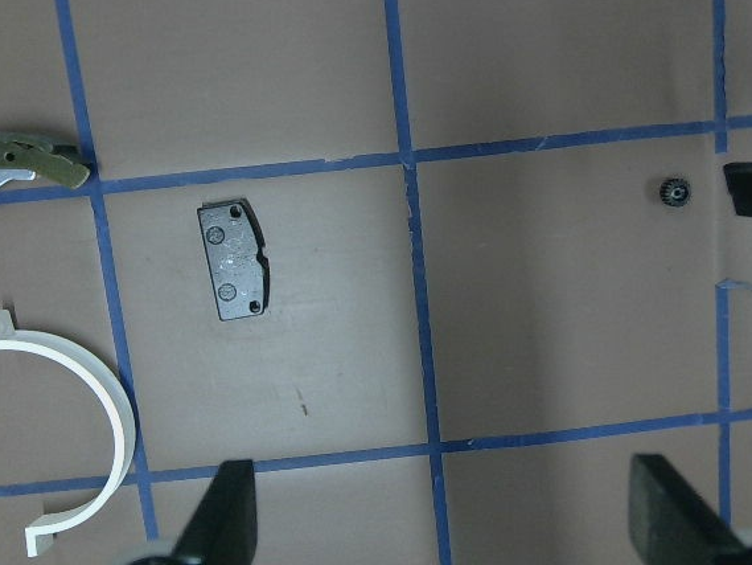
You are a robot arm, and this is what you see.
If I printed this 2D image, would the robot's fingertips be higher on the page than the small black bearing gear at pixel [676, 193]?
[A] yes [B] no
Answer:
B
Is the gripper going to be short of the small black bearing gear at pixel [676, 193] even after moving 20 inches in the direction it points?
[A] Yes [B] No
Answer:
B
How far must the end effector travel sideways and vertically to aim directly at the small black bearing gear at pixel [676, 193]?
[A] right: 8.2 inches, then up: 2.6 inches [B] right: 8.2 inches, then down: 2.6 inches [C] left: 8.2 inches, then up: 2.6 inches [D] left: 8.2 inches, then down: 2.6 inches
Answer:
A
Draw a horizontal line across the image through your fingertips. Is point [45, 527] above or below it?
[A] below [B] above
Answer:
A
